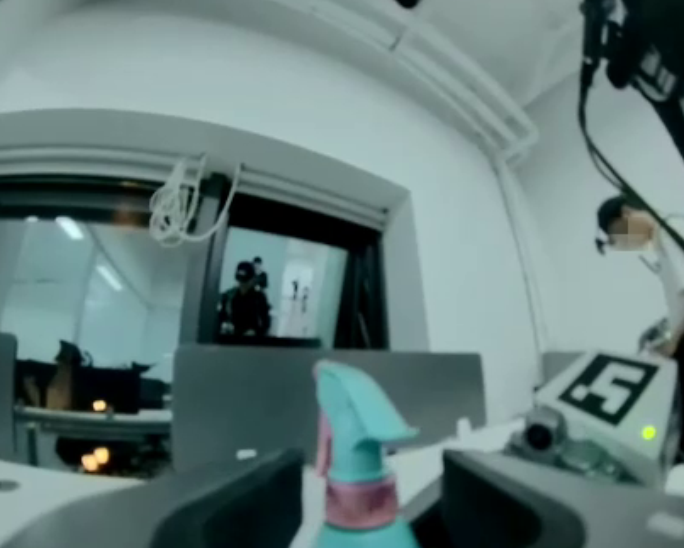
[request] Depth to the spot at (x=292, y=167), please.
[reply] 1015 millimeters
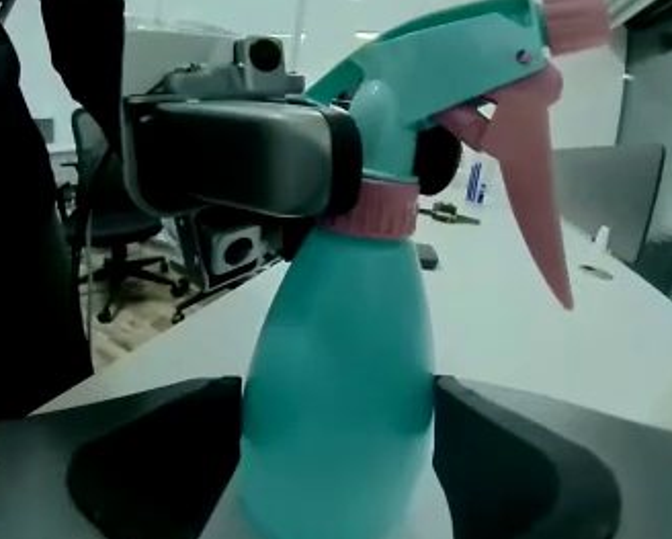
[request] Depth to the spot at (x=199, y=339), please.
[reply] 236 millimeters
